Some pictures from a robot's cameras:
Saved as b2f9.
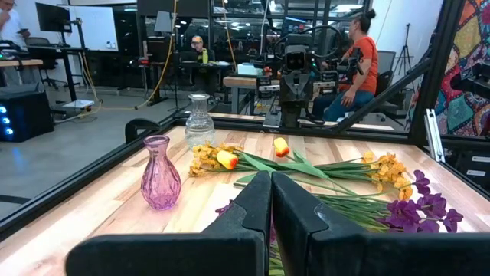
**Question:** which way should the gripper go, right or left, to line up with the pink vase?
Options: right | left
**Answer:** left

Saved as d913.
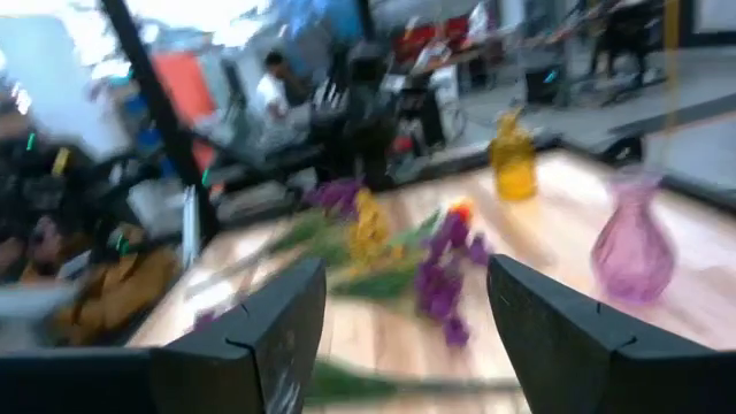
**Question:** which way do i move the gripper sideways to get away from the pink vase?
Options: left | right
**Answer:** left

